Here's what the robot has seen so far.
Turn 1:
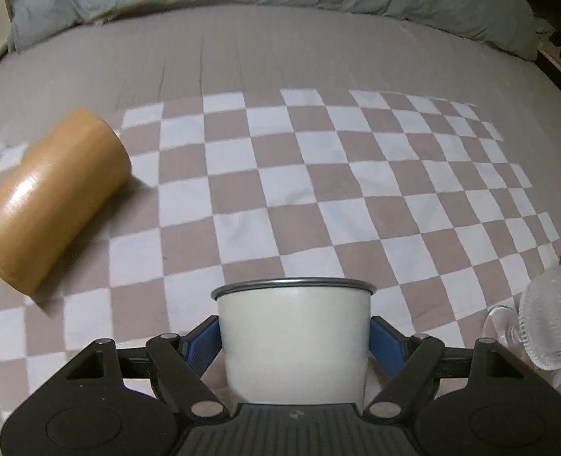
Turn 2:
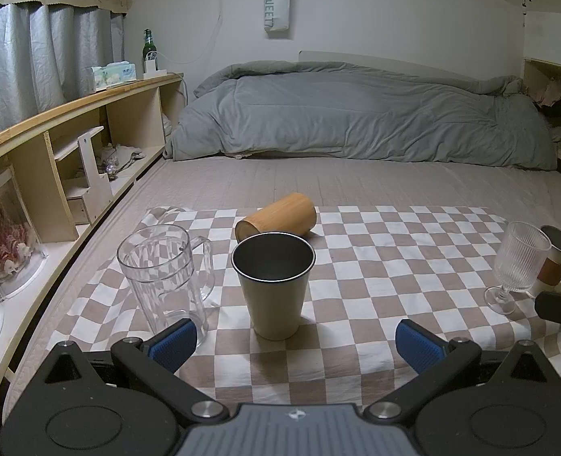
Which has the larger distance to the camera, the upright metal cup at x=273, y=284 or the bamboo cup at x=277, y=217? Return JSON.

{"answer": "bamboo cup"}

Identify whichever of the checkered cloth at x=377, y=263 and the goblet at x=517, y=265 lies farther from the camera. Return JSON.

{"answer": "checkered cloth"}

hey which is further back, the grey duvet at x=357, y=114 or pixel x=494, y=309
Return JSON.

{"answer": "grey duvet at x=357, y=114"}

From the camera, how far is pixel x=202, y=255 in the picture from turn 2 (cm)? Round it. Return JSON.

{"answer_cm": 47}

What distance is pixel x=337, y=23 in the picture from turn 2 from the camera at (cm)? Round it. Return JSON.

{"answer_cm": 120}

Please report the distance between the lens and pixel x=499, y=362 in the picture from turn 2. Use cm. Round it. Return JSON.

{"answer_cm": 7}

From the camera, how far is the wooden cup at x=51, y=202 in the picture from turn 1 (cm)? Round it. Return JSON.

{"answer_cm": 15}

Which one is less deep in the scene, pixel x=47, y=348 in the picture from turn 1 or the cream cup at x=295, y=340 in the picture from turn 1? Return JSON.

{"answer": "cream cup at x=295, y=340 in the picture from turn 1"}

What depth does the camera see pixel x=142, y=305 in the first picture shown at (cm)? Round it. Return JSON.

{"answer_cm": 18}

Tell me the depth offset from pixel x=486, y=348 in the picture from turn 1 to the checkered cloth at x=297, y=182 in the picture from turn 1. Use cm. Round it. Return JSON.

{"answer_cm": 16}

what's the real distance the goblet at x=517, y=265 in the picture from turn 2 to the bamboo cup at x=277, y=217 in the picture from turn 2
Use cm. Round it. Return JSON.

{"answer_cm": 35}

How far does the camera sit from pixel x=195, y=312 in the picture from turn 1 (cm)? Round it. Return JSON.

{"answer_cm": 18}

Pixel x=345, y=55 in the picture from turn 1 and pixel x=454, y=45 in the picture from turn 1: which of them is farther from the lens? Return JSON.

{"answer": "pixel x=454, y=45 in the picture from turn 1"}

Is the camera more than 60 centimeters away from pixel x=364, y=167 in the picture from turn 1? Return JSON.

{"answer": false}

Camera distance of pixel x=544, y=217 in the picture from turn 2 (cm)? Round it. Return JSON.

{"answer_cm": 73}

